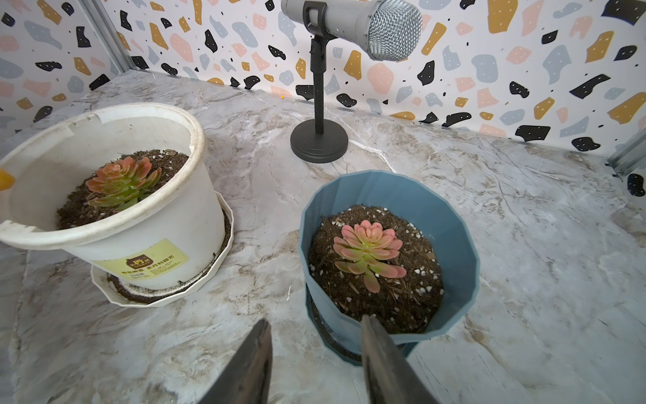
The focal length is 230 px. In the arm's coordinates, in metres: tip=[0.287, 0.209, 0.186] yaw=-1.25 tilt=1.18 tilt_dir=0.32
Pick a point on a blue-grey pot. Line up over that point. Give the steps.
Blue-grey pot: pixel (454, 251)
Going straight down, the gripper lands at: (319, 378)
Offset right in the picture ≈ 0.114 m
Offset up in the picture ≈ 0.074 m
Picture right, in the arm's axes = (cos(yaw), sin(yaw)) = (cos(-1.25), sin(-1.25)) = (0.315, -0.949)
Picture up, in the arm's axes = (-sin(yaw), cos(yaw)) = (0.949, 0.315)
Move = offset right × picture right + offset up × picture up = 0.114 × (0.315, -0.949) + 0.074 × (0.949, 0.315) = (0.106, -0.085) m
Target = tip + move = (0.287, 0.209) + (0.106, -0.085) = (0.393, 0.124) m
Distance to move = √(0.106² + (-0.085)²) = 0.136 m
Lined up already (within 0.02 m)? 0.136 ≥ 0.02, so no
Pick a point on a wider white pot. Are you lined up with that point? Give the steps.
Wider white pot: pixel (140, 237)
Going straight down, the gripper lands at: (319, 378)
Offset right in the picture ≈ -0.152 m
Offset up in the picture ≈ 0.078 m
Picture right, in the arm's axes = (cos(yaw), sin(yaw)) = (cos(-1.25), sin(-1.25)) = (0.315, -0.949)
Picture up, in the arm's axes = (-sin(yaw), cos(yaw)) = (0.949, 0.315)
Move = offset right × picture right + offset up × picture up = -0.152 × (0.315, -0.949) + 0.078 × (0.949, 0.315) = (0.026, 0.169) m
Target = tip + move = (0.287, 0.209) + (0.026, 0.169) = (0.313, 0.378) m
Distance to move = √(0.026² + 0.169²) = 0.171 m
Lined up (within 0.02 m)? 0.171 ≥ 0.02, so no
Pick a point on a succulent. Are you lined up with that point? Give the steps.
Succulent: pixel (367, 251)
Going straight down, the gripper lands at: (319, 378)
Offset right in the picture ≈ 0.042 m
Offset up in the picture ≈ 0.076 m
Picture right, in the arm's axes = (cos(yaw), sin(yaw)) = (cos(-1.25), sin(-1.25)) = (0.315, -0.949)
Picture up, in the arm's axes = (-sin(yaw), cos(yaw)) = (0.949, 0.315)
Move = offset right × picture right + offset up × picture up = 0.042 × (0.315, -0.949) + 0.076 × (0.949, 0.315) = (0.085, -0.016) m
Target = tip + move = (0.287, 0.209) + (0.085, -0.016) = (0.372, 0.193) m
Distance to move = √(0.085² + (-0.016)²) = 0.086 m
Lined up (within 0.02 m)? 0.086 ≥ 0.02, so no
